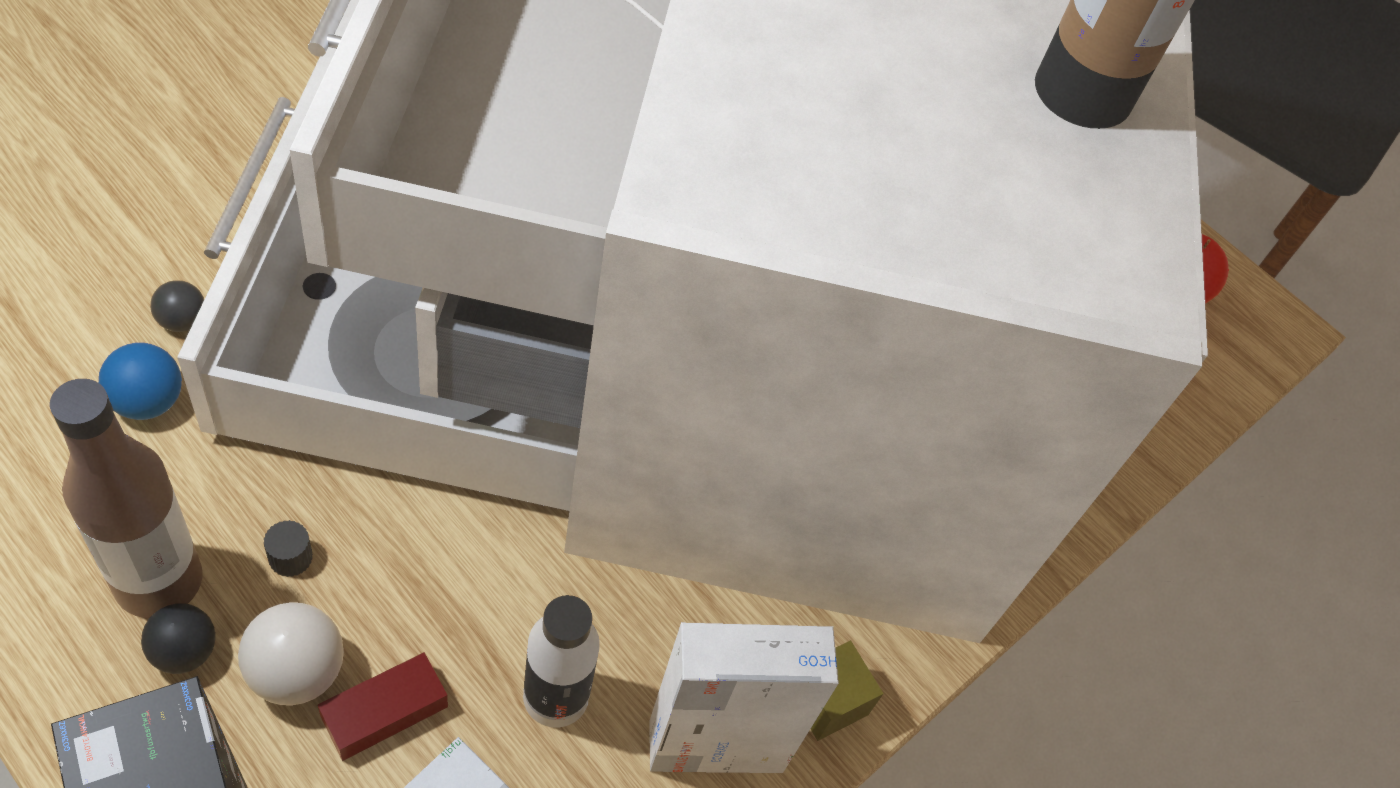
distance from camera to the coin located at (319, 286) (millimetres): 1076
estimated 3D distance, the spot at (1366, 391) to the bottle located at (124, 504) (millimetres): 1965
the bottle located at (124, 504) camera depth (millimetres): 814
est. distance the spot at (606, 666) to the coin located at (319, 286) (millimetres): 381
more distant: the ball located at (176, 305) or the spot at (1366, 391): spot at (1366, 391)
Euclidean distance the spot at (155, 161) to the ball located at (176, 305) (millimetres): 185
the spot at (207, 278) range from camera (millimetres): 1091
